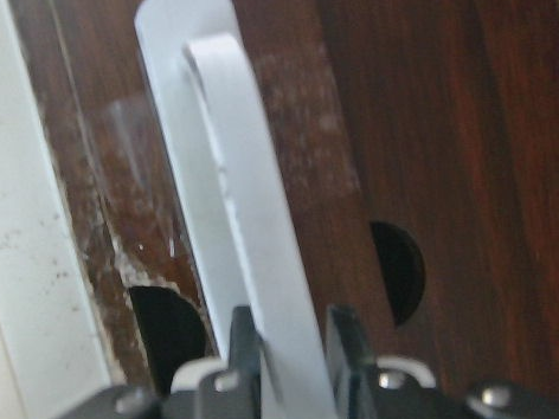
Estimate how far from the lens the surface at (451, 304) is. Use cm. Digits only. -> 20.4
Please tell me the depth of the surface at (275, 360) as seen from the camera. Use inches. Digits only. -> 5.7
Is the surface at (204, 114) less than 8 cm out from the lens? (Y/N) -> N
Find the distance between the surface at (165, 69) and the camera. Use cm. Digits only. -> 16.2
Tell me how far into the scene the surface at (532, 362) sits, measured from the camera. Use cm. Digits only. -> 21.3
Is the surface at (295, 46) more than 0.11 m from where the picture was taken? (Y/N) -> Y
